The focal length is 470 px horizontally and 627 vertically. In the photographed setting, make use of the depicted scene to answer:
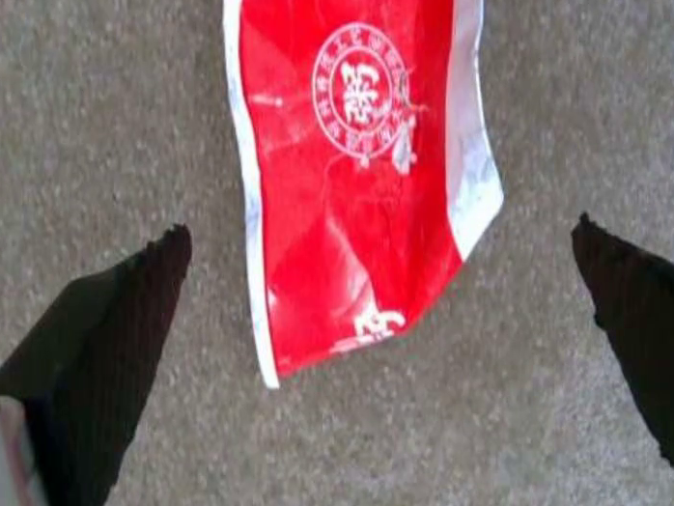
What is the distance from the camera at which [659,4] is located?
0.255m

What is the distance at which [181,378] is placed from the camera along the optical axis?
0.191 metres

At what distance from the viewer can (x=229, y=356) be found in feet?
0.642

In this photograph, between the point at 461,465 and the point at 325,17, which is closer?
the point at 325,17

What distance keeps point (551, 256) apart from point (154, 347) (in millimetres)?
205

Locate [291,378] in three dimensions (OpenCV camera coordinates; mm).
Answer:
(-20, 40, 205)

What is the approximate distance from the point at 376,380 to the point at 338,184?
0.073m

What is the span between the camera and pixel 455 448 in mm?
230

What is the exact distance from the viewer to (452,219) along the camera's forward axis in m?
0.173

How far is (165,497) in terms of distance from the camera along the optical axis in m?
0.192

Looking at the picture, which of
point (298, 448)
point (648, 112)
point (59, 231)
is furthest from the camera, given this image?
point (648, 112)

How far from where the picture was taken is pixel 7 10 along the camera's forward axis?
0.169 meters

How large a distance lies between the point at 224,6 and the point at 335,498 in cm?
16.4

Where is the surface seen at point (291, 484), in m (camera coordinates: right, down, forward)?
(-0.020, 0.076, 0.207)

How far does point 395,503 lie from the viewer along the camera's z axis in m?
0.222

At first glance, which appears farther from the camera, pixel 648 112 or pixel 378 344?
pixel 648 112

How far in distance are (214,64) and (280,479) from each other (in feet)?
0.439
